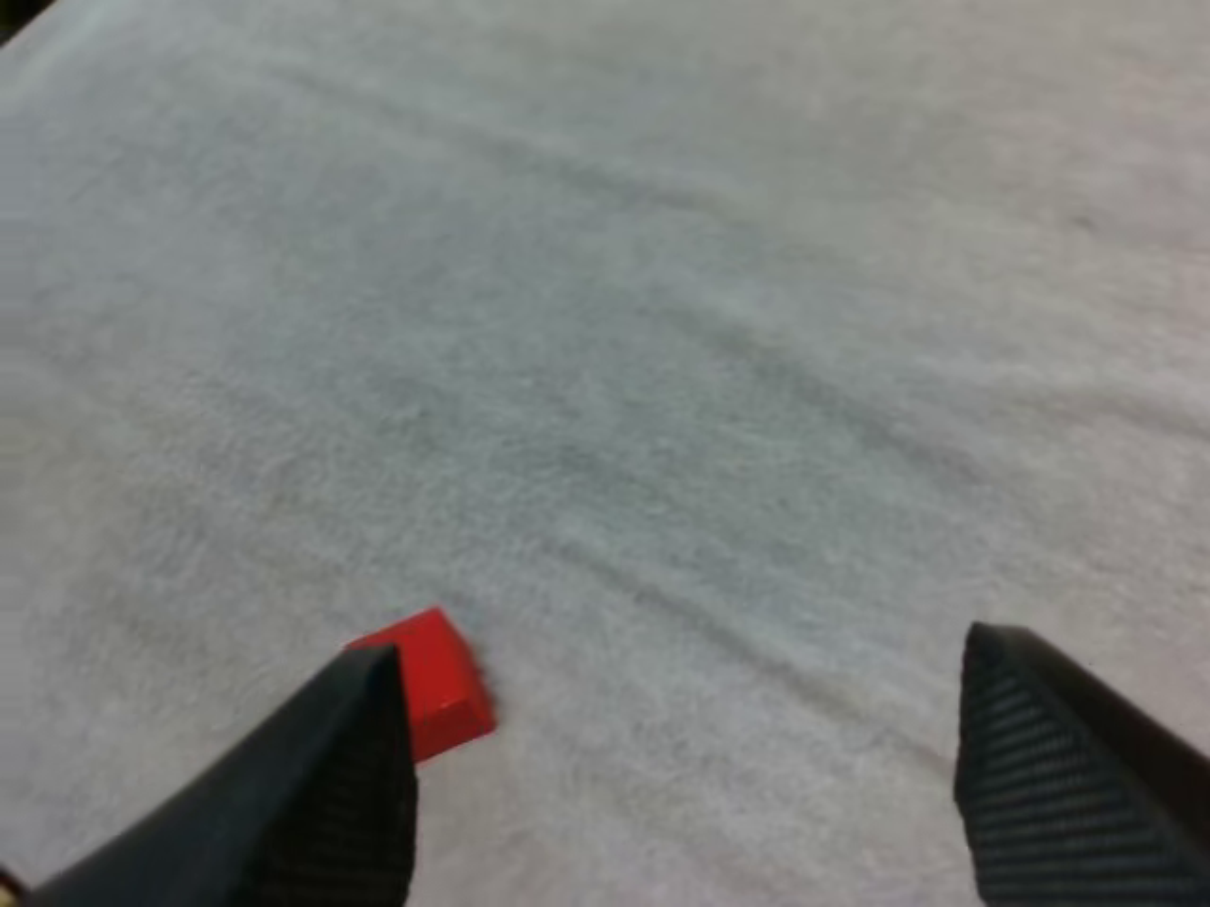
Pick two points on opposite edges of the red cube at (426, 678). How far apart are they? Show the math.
True span ≈ 5.1 cm
Edges: (398, 621), (459, 745)
Apparent span = √((459 − 398)² + (745 − 621)²) = 138 px
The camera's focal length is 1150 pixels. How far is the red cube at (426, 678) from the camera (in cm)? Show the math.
Depth = focal length × true span / apparent span = 1150 × 5.1 / 138 = 42.5 cm
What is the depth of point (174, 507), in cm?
51.5
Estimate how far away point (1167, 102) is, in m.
0.543
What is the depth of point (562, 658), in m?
0.447
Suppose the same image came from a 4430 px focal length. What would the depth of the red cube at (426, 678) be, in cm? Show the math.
Depth = focal length × true span / apparent span = 4430 × 5.1 / 138 = 163.7 cm
